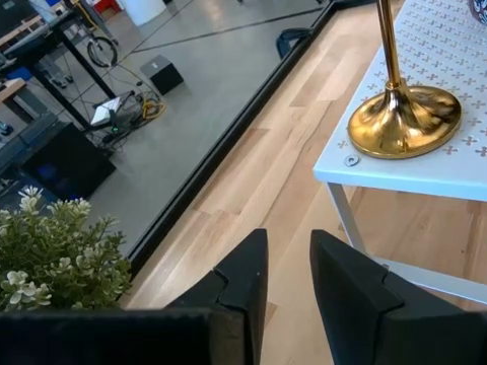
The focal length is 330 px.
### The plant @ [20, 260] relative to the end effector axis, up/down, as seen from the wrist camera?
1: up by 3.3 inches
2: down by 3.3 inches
2

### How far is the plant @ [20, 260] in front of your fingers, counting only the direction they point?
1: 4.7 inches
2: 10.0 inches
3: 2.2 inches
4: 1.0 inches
1

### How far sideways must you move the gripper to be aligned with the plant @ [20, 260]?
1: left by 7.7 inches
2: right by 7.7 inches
1

